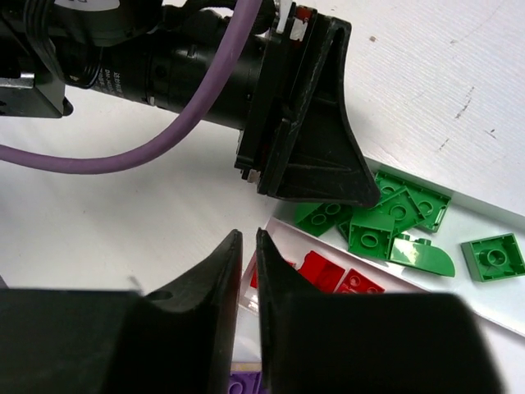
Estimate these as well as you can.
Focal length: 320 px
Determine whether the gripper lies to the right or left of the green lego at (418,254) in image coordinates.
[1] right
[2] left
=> 2
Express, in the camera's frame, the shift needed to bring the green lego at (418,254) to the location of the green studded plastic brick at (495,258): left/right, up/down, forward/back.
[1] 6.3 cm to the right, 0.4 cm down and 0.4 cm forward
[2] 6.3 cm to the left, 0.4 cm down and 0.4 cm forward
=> 1
